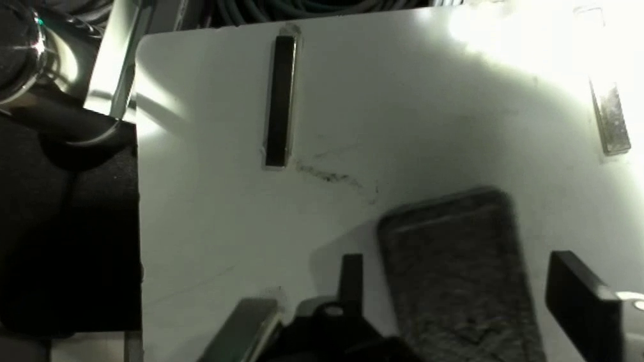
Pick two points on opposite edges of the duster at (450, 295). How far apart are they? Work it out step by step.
Actual size ≈ 6.0 cm
Edge pixels: (392, 308), (527, 279)
Size in pixels = √((527 − 392)² + (308 − 279)²) = 138 px
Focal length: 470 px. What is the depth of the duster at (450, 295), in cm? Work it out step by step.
Depth = focal length × actual size ÷ size in pixels = 470 × 6.0 ÷ 138 = 20.4 cm
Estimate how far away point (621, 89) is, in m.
0.201
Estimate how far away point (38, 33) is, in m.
0.232
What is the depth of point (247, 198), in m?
0.227
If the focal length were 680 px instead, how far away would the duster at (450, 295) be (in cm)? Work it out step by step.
Depth = focal length × actual size ÷ size in pixels = 680 × 6.0 ÷ 138 = 29.6 cm
